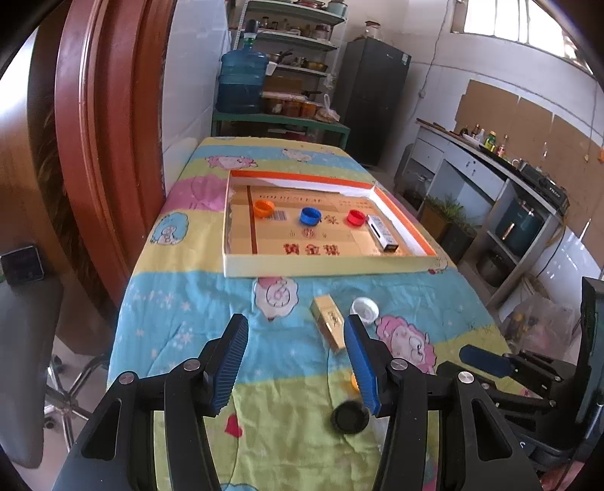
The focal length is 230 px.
Q: Estimate the distance from the camera to the spot at [303, 414]. Use mm.
A: Maybe 157 mm.
Q: From the camera's point of view, how much farther is the spot at [477, 232] than the spot at [144, 339]? Use mm.
A: Close to 921 mm.
Q: From the viewpoint of this shot, is the spot at [222, 298] under 300 mm away?
A: Yep
Q: Looking at this photo, what's the depth of the spot at [137, 353]? Use mm.
A: Roughly 158 mm from the viewpoint.
